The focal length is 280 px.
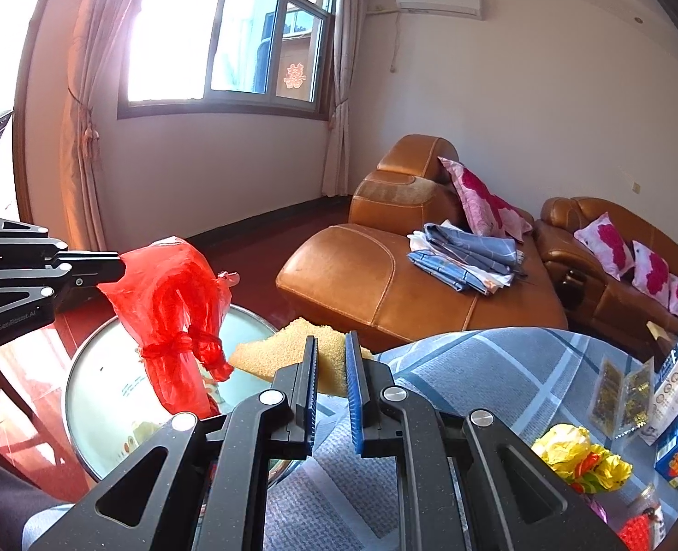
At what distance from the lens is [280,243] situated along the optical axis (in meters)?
1.882

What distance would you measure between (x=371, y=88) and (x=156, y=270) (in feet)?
9.082

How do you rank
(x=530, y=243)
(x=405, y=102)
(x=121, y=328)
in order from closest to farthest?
(x=121, y=328) → (x=530, y=243) → (x=405, y=102)

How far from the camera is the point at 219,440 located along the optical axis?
0.211ft

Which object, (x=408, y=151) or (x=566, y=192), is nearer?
(x=408, y=151)

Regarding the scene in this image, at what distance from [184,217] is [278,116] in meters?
0.984

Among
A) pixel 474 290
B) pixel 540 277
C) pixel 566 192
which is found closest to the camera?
pixel 474 290

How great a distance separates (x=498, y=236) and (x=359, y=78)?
2.044 meters

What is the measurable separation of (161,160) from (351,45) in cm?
191.0

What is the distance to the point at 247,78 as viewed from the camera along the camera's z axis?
1522mm

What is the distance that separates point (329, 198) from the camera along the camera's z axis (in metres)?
2.659

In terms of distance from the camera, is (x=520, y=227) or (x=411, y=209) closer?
(x=411, y=209)

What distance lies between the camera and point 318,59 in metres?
1.935

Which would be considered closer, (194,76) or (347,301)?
(347,301)

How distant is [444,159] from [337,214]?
4.419 ft

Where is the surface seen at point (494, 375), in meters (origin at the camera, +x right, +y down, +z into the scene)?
(0.138, 0.089, 0.215)

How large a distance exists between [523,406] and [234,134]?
185.4 centimetres

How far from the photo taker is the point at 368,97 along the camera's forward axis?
7.592 feet

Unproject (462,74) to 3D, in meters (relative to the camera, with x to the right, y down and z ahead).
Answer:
(1.096, -1.723, 1.843)

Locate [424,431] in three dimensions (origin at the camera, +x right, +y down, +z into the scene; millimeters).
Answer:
(22, 40, 63)

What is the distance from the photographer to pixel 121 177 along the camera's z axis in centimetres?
101.9

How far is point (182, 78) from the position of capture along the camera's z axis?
3.590ft

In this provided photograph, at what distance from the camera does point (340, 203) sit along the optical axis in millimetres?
2770
